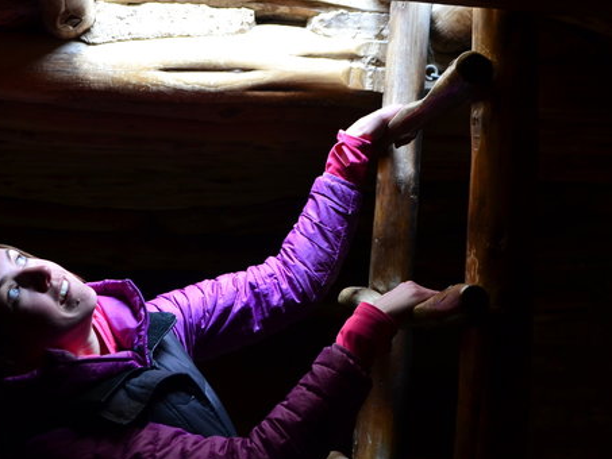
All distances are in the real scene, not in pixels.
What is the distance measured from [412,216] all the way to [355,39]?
20.3 inches

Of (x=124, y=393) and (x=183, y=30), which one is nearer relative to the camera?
(x=124, y=393)

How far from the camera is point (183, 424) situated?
4.93 feet

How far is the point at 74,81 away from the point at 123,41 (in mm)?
163

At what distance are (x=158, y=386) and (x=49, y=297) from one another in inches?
10.5

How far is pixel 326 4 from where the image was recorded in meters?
2.19

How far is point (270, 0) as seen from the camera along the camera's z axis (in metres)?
2.19

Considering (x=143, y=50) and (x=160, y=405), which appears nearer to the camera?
(x=160, y=405)

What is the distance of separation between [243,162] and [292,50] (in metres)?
0.53

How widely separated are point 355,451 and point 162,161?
1.10m

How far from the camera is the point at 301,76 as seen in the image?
2.18m

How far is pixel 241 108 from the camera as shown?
2224mm

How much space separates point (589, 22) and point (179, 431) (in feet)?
3.44

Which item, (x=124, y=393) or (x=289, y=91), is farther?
(x=289, y=91)

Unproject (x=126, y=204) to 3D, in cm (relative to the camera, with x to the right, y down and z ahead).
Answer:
(-64, -9, 290)

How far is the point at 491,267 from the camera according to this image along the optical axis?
1.65 m

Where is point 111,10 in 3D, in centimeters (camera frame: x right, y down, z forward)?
(-50, -56, 208)

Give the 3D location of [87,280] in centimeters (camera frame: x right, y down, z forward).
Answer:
(-87, 20, 323)

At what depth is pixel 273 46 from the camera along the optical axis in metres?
2.18

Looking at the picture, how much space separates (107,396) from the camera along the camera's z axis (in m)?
1.41

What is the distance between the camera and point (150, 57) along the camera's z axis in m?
2.09
